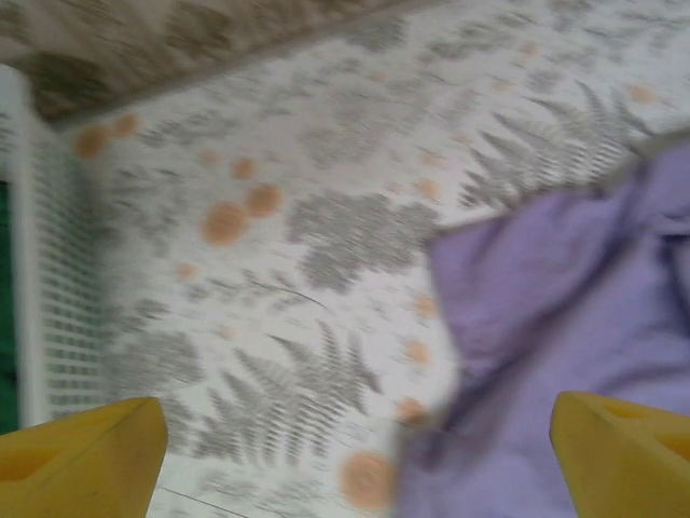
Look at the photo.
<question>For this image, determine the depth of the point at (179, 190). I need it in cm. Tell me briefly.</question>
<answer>The point at (179, 190) lies at roughly 38.8 cm from the camera.</answer>
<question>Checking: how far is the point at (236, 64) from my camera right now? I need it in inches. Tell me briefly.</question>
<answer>The camera sees the point at (236, 64) at a depth of 16.4 in.</answer>
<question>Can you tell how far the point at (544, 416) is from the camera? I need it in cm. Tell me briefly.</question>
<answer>The point at (544, 416) is at a depth of 28.4 cm.</answer>
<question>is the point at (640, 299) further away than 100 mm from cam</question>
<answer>Yep</answer>
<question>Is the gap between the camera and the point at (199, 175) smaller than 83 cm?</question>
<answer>Yep</answer>
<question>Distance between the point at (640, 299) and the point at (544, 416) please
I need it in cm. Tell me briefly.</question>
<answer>The point at (544, 416) lies at a distance from the point at (640, 299) of about 10.5 cm.</answer>
